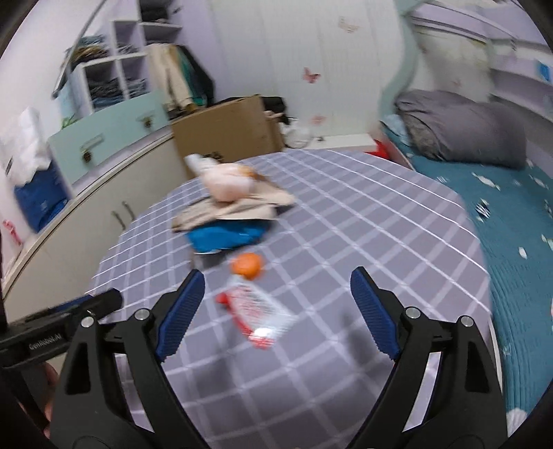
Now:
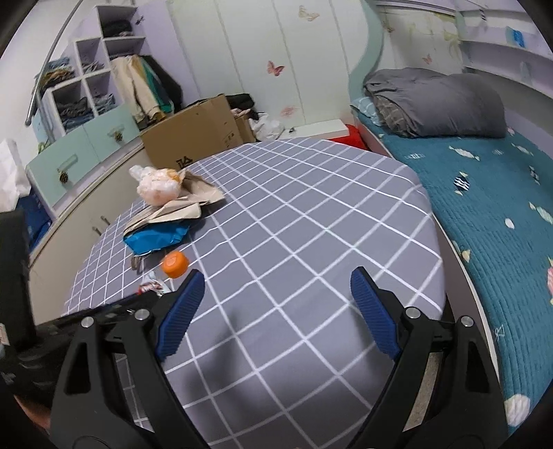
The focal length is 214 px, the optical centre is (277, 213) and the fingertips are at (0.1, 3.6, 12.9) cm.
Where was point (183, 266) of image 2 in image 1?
[256, 269]
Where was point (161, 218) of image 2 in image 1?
[232, 215]
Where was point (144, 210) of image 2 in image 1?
[200, 204]
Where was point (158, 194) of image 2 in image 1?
[230, 189]
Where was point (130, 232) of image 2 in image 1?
[195, 226]
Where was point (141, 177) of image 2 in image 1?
[203, 168]
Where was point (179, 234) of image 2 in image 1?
[246, 234]
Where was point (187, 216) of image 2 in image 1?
[260, 217]
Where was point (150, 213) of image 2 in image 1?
[214, 209]
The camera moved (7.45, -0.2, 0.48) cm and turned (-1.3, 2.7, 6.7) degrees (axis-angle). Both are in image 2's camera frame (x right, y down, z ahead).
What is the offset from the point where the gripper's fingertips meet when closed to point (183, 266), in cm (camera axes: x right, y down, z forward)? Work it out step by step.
Same point in image 1: (256, 269)
Lens distortion: too large to triangulate
Estimated depth ≈ 19.9 cm
Right of the camera ≈ -9.7 cm
Down from the camera ≈ 5.5 cm
Offset = (right, down, depth) − fingertips = (-9.7, 5.5, 19.9) − (0.1, 3.6, 12.9) = (-9.8, 1.9, 7.0) cm
Is that point where the fingertips would close? no
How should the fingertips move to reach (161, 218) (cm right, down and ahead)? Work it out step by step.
Same point in image 1: (232, 215)
Lens distortion: too large to triangulate
Estimated depth ≈ 22.0 cm
Right of the camera ≈ -13.4 cm
Down from the camera ≈ 0.6 cm
Offset = (right, down, depth) − fingertips = (-13.4, 0.6, 22.0) − (0.1, 3.6, 12.9) = (-13.5, -3.0, 9.1) cm
Is that point where the fingertips would close? no
